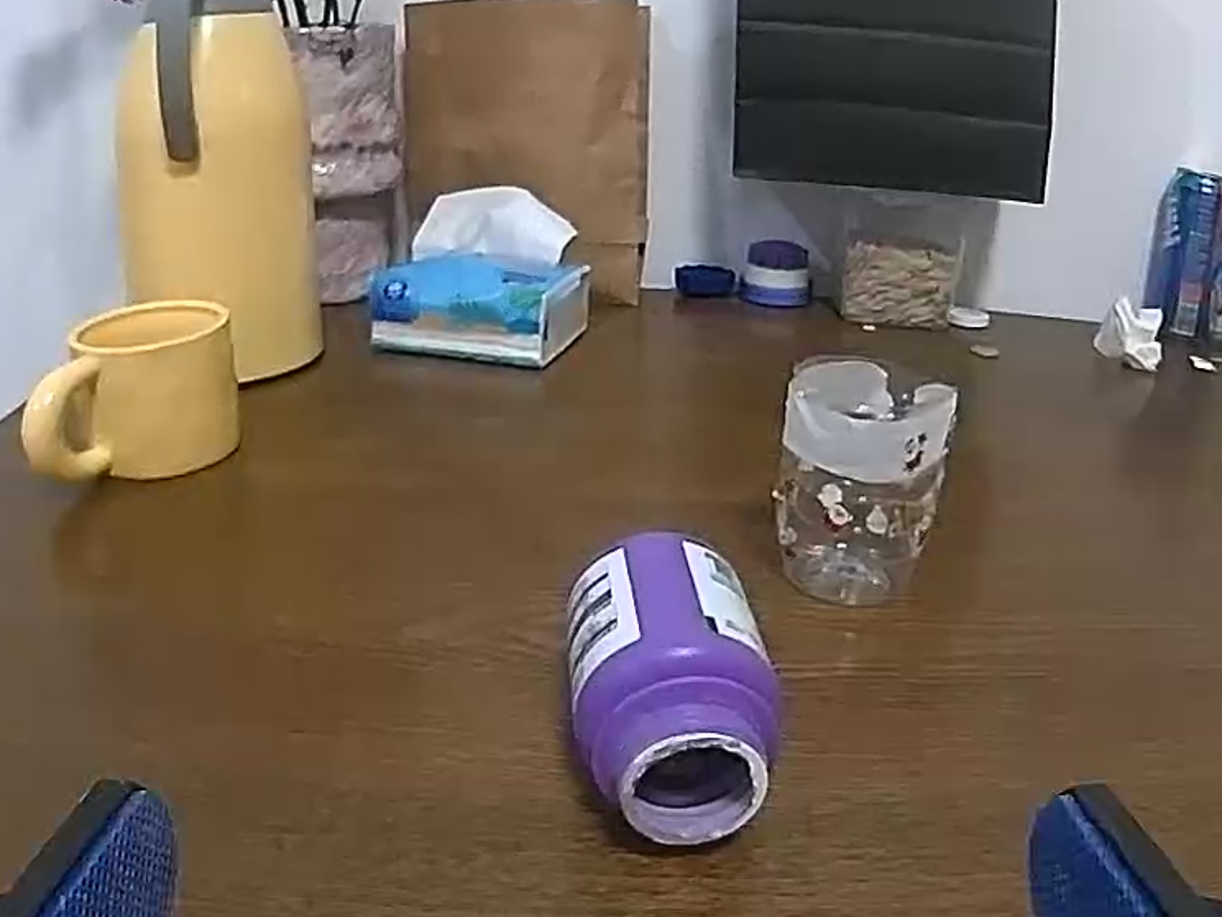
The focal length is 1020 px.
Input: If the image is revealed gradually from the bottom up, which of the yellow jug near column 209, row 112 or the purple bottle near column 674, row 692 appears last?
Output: the yellow jug
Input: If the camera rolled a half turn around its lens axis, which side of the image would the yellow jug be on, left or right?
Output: right
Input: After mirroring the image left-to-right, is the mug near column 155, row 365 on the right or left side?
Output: right
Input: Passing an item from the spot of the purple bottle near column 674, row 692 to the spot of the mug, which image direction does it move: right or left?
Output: left
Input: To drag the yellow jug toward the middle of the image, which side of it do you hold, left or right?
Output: right
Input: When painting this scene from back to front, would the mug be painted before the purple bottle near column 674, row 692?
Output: yes
